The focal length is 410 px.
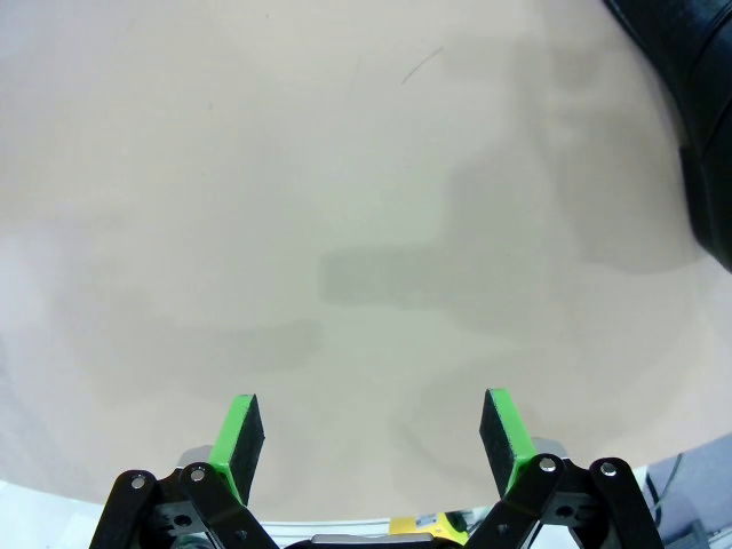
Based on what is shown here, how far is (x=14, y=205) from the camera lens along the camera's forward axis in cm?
24.9

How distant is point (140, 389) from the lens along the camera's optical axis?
0.970 feet

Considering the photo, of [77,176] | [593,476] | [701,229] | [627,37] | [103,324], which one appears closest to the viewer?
[593,476]

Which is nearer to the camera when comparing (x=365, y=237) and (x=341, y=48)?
(x=341, y=48)

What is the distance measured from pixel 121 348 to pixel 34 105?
7.91 inches

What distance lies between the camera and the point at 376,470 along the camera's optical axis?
293 millimetres

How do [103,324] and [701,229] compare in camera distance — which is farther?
[103,324]

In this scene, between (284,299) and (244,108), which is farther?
(284,299)

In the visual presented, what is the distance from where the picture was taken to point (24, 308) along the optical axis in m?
0.288

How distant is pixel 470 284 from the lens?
227 millimetres

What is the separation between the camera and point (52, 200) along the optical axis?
0.242m

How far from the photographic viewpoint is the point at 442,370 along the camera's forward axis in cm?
25.1

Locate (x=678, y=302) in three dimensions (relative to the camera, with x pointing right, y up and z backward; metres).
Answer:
(0.200, -0.013, -0.213)

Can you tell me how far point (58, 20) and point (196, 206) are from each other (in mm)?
185

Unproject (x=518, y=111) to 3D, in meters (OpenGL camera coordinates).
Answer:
(0.077, 0.087, -0.189)

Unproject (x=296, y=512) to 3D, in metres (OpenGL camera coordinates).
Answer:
(-0.062, -0.205, -0.327)

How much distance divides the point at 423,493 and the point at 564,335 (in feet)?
0.548

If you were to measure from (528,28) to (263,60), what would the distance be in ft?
0.457

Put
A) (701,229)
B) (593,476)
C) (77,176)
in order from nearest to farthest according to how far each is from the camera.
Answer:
(593,476), (701,229), (77,176)

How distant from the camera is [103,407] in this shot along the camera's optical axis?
1.033ft

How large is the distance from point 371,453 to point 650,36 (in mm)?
316

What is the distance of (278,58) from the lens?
194 mm

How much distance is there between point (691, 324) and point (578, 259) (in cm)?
10.6
